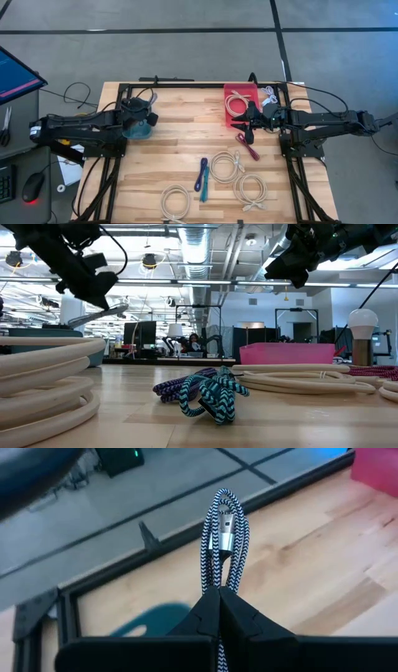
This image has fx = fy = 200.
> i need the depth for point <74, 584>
Roughly 0.32 metres
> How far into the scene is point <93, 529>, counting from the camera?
Roughly 1.88 metres
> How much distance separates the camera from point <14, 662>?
Roughly 0.25 metres
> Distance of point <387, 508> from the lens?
Roughly 0.34 metres
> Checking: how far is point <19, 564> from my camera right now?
Roughly 1.78 metres
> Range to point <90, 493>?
Roughly 2.30 metres
